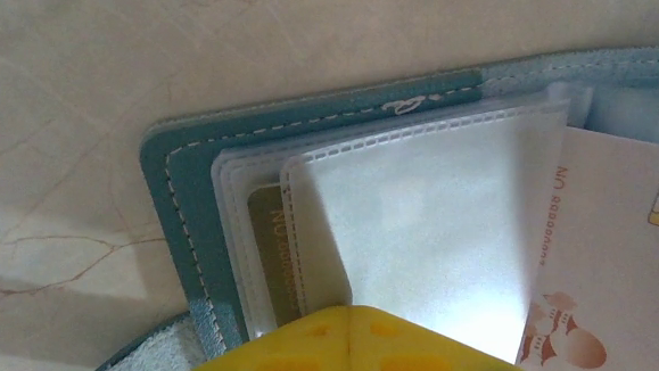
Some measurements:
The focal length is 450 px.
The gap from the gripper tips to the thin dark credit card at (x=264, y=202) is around 3.8 cm.
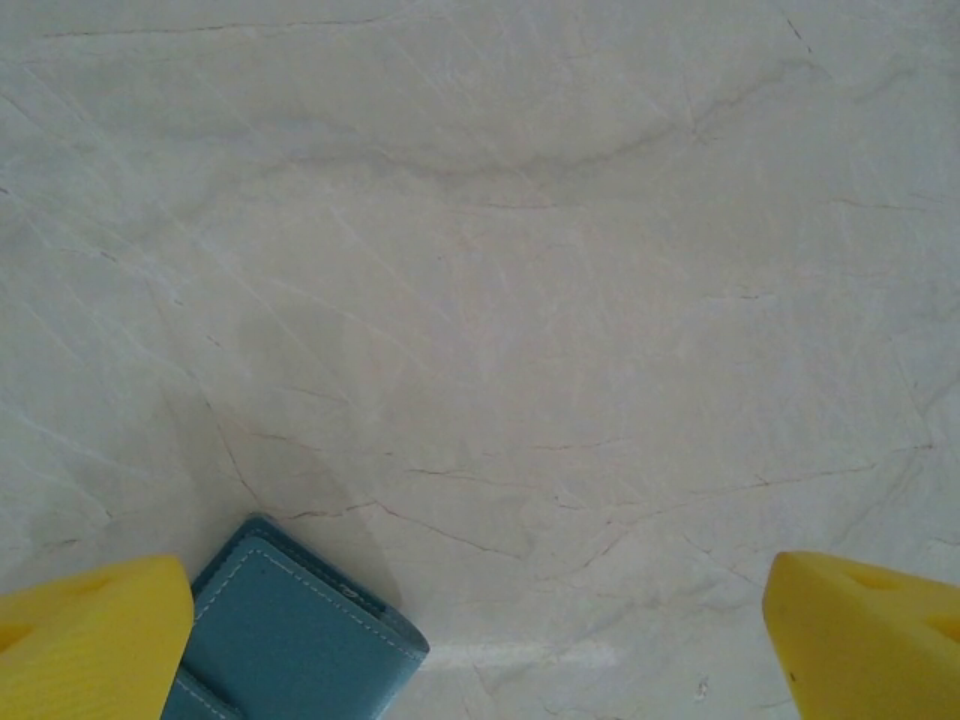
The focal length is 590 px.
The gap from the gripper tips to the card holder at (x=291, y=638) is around 11.2 cm.
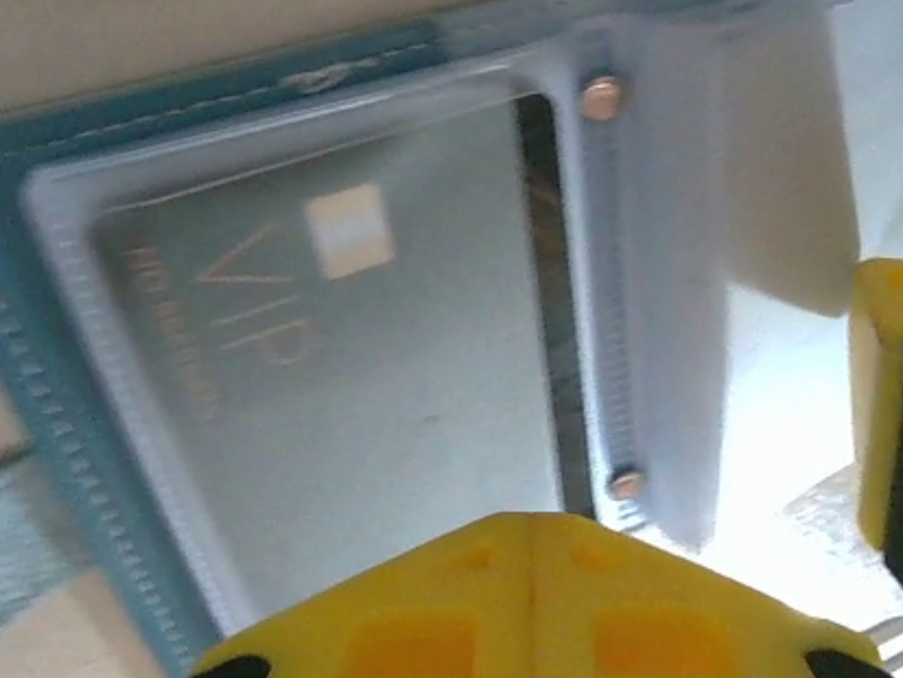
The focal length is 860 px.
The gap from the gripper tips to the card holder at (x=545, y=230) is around 4.4 cm.
